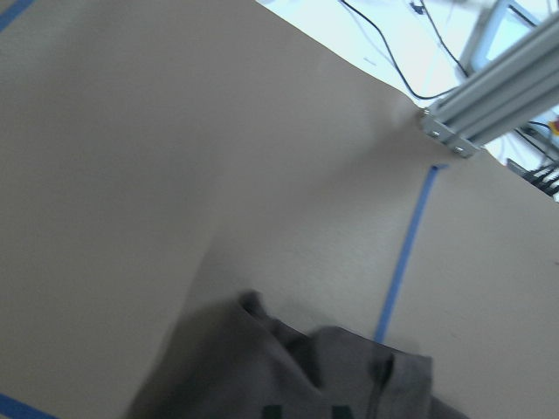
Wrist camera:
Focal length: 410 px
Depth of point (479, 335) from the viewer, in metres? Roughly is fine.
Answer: Seen from the camera, point (479, 335) lies at a depth of 0.39 metres.
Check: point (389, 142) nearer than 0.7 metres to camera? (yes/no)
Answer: Yes
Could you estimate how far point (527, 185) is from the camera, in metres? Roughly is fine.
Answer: Point (527, 185) has a depth from the camera of 0.48 metres.
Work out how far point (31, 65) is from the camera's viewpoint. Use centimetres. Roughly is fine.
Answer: Looking through the camera, point (31, 65) is about 32 centimetres away.
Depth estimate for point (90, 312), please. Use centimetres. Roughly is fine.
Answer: Point (90, 312) sits 28 centimetres from the camera.
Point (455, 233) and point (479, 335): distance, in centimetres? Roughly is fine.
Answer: The straight-line distance between point (455, 233) and point (479, 335) is 10 centimetres.
